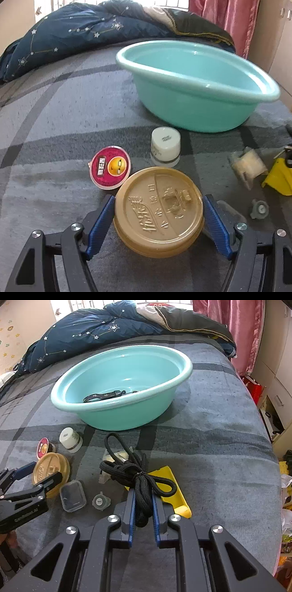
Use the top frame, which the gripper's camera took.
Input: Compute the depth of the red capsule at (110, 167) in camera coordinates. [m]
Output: 0.147 meters
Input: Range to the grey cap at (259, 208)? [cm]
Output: 11.4 centimeters
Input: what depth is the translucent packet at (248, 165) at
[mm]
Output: 145 millimeters
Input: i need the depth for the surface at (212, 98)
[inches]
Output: 5.2 inches
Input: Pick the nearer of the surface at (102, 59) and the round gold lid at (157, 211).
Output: The round gold lid at (157, 211)
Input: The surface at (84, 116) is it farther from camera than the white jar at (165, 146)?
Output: Yes
